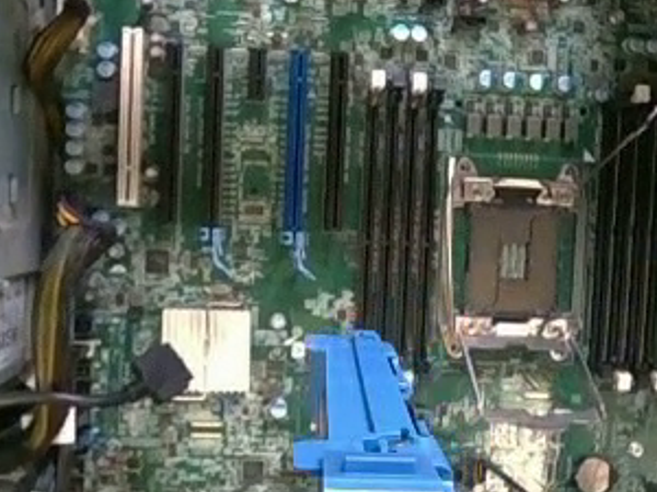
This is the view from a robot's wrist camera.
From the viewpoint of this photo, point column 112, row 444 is 0.434 m away.
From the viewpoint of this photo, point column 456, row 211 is 0.452 m away.
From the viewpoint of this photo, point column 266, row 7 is 0.439 m away.
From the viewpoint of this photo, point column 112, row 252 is 0.430 m away.
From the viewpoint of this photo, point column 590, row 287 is 0.459 m away.
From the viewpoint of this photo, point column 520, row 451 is 0.458 m away.
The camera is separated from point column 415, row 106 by 0.443 m.
